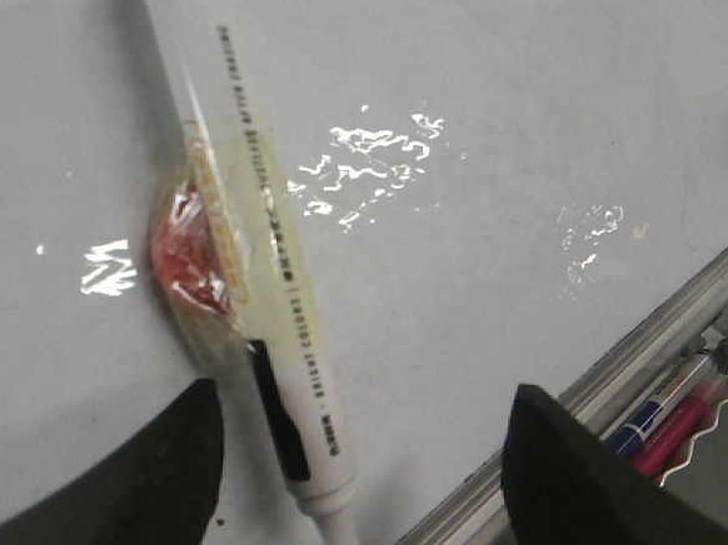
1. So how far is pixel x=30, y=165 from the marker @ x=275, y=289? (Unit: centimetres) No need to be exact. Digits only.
5
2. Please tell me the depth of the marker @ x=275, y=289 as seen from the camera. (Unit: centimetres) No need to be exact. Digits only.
13
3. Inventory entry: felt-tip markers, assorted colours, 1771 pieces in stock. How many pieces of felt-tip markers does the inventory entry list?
The inventory entry lists 1771 pieces.
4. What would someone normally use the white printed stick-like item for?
Writing or drawing
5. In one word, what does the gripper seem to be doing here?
Grasping
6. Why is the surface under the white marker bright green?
The surface under the white marker is actually grey, not bright green.
